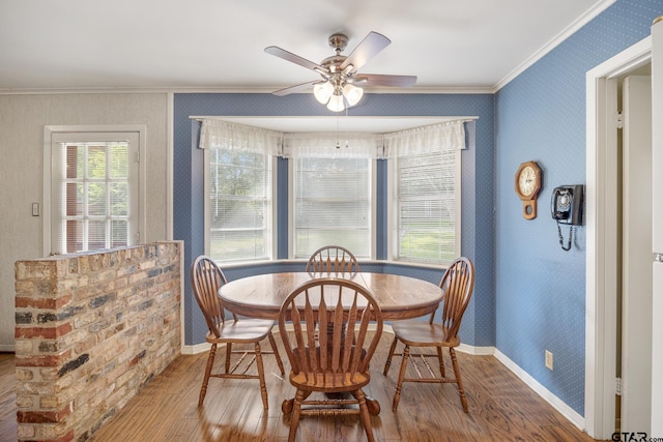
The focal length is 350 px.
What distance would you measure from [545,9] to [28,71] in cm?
383

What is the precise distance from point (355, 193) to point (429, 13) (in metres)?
2.13

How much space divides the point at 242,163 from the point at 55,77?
1.70 meters

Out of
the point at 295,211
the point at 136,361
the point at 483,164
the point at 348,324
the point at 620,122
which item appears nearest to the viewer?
the point at 348,324

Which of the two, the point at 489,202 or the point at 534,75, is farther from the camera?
the point at 489,202

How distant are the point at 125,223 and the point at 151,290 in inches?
36.2

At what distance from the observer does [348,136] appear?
3.80 m

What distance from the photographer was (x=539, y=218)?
8.36ft

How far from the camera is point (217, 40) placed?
2402 mm

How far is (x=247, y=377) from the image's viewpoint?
7.29 ft

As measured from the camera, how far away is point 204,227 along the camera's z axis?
3312mm

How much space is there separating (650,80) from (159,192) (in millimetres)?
3582

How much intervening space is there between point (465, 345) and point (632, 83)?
7.72ft

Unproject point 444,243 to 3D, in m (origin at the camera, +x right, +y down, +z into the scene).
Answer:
(1.13, 0.23, 3.52)

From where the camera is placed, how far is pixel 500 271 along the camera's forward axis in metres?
3.12

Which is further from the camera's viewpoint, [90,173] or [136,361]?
[90,173]

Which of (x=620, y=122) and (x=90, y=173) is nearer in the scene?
(x=620, y=122)

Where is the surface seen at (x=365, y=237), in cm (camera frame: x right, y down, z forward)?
(38, 19, 400)

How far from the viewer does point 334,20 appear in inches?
84.6

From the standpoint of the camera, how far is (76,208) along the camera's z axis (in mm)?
3258

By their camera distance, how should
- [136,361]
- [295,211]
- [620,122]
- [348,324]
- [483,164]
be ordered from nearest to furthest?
[348,324]
[620,122]
[136,361]
[483,164]
[295,211]

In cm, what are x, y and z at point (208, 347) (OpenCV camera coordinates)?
(-115, 118, 329)

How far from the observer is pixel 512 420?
6.98 feet
